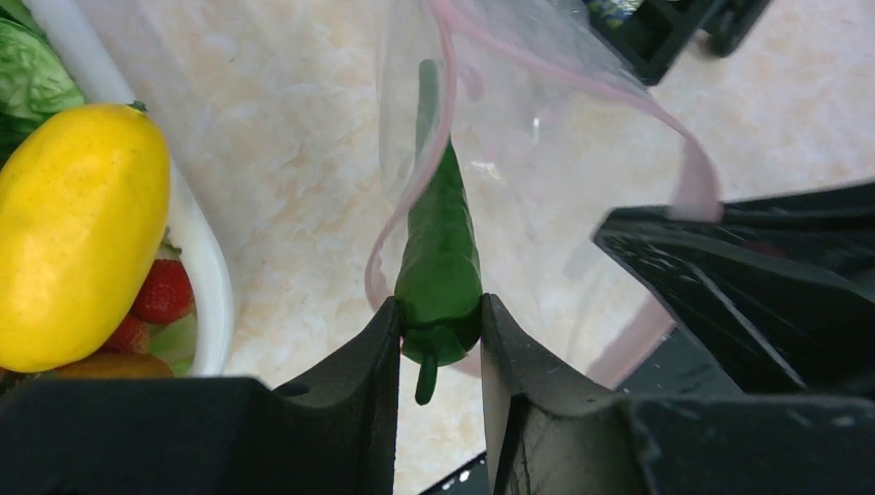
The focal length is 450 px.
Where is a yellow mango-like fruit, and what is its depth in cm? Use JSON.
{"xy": [86, 170], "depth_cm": 16.2}
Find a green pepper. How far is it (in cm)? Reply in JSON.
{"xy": [439, 286], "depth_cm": 14.4}
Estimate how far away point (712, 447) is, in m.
0.032
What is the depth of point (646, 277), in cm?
16.2
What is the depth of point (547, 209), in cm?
39.6
